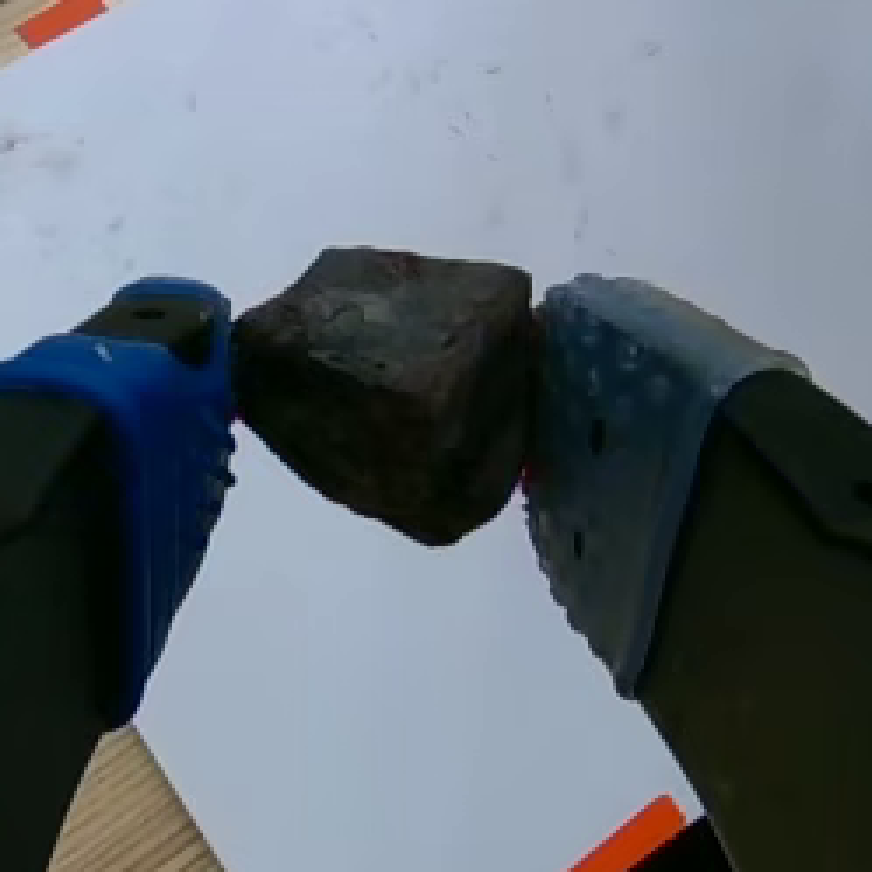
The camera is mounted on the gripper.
Tell me if the dark rough mineral chunk @ (386,369) would slide into a 49 millimetres opening without touching the sides.
yes
